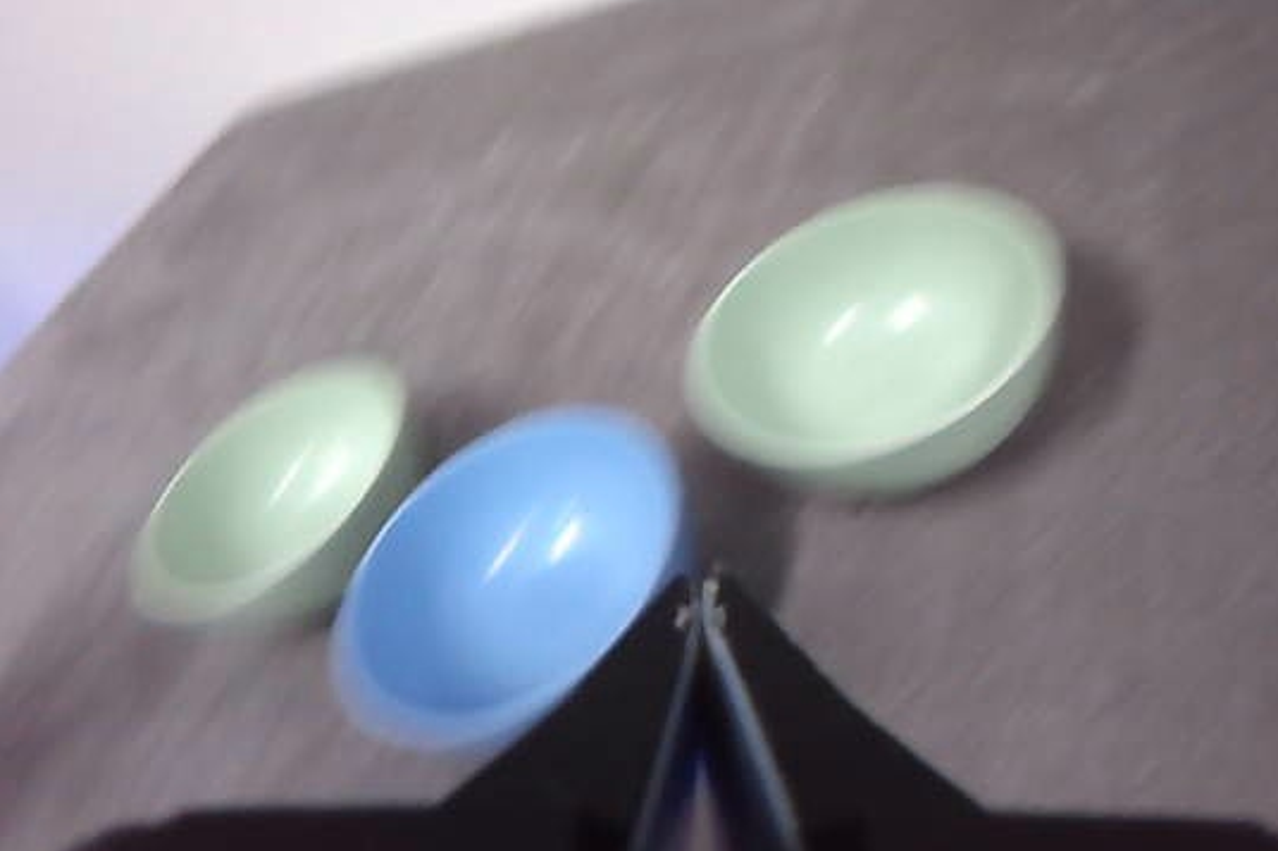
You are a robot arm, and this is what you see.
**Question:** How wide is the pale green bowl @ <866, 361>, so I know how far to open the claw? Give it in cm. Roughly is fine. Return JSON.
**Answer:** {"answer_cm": 14}

